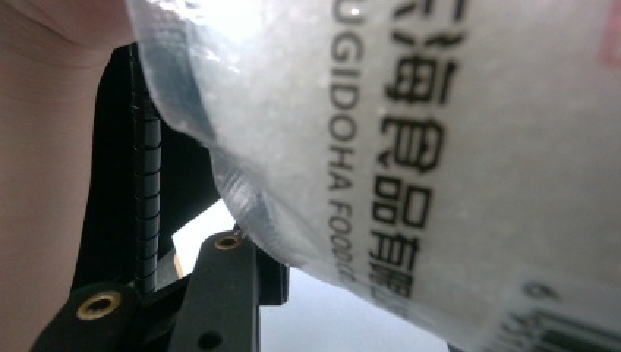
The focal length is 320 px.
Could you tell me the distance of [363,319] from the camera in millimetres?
224

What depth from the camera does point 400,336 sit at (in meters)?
0.21

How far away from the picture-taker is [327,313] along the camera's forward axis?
0.24m

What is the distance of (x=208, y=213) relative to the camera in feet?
1.26

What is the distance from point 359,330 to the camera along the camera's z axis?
22.1 centimetres

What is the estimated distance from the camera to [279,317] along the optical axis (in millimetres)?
253

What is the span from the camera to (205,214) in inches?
15.10

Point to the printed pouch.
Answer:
(441, 147)
